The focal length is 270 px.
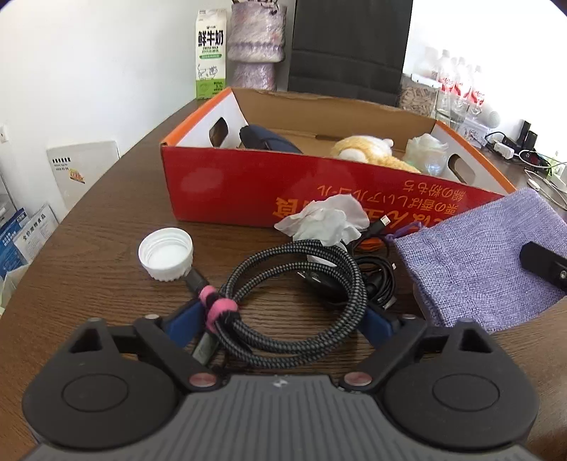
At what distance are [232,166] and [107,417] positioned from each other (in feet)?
0.542

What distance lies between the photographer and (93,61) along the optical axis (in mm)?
535

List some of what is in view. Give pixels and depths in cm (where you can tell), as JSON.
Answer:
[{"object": "crumpled clear bag", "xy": [425, 153]}, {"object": "white cap", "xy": [166, 254], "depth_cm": 17.1}, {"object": "plush toy", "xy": [369, 151], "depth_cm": 22.0}, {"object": "pink tie", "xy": [222, 311]}, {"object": "dark pouch", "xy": [269, 140], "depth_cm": 23.6}, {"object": "crumpled tissue", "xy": [324, 220], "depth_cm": 16.5}]

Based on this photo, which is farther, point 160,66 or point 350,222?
point 160,66

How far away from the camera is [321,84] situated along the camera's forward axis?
1.692 ft

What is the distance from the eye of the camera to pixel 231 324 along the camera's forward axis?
0.118 m

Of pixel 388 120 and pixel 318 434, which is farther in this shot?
pixel 388 120

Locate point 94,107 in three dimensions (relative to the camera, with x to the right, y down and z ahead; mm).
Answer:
(-630, -435, 648)

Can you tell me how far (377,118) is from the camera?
13.90 inches

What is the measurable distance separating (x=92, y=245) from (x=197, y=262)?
0.107 metres

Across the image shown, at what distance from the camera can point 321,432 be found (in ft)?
0.134

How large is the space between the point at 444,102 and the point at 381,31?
234mm

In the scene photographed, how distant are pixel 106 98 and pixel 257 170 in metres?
0.818

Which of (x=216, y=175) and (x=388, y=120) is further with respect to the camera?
(x=388, y=120)

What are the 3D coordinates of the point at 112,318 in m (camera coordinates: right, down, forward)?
(-0.115, 0.055, 0.147)

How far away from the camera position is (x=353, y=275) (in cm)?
13.6

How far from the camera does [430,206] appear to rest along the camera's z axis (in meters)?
0.188

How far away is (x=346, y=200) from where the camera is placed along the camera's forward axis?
0.552 ft
